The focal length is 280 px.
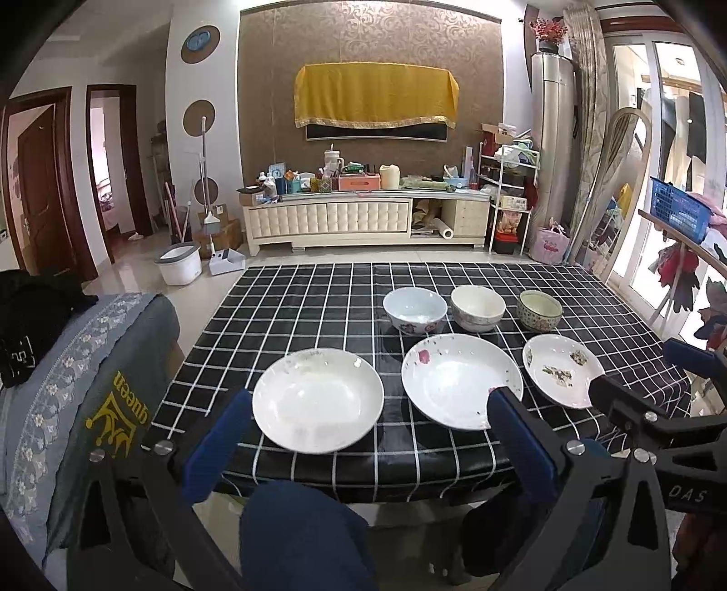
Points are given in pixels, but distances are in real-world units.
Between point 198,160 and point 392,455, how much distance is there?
2.30 meters

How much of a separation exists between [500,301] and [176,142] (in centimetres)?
240.3

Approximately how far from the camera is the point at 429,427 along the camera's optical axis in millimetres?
329

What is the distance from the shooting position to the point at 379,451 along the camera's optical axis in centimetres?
30.1

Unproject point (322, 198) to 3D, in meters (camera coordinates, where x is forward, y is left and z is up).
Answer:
(1.607, 0.274, 0.655)

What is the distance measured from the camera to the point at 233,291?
611 millimetres

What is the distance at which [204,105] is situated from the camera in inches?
55.61

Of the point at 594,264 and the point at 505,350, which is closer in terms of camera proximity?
the point at 505,350

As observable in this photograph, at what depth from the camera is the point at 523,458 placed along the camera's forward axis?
0.239 ft

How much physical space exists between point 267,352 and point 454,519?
54.5 cm

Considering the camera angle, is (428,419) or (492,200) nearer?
(428,419)

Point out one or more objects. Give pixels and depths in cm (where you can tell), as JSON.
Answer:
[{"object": "black garment", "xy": [32, 322]}, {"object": "cream bowl", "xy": [478, 307]}, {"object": "larger pink-flowered plate", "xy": [461, 381], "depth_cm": 38.8}, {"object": "pale blue bowl", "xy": [414, 310], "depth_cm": 50.8}, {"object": "plain white plate", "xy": [318, 399], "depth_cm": 36.0}, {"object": "cluttered TV cabinet", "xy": [363, 217], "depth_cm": 171.9}]

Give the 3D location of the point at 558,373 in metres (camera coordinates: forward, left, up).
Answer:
(0.382, -0.324, -0.115)

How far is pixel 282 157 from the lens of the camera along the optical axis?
175.4 centimetres

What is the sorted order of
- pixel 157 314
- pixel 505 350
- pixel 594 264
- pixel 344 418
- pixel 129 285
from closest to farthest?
pixel 344 418 → pixel 505 350 → pixel 157 314 → pixel 129 285 → pixel 594 264

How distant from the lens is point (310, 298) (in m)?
0.58

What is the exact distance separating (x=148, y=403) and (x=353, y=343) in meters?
0.55

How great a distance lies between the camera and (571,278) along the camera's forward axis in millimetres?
677
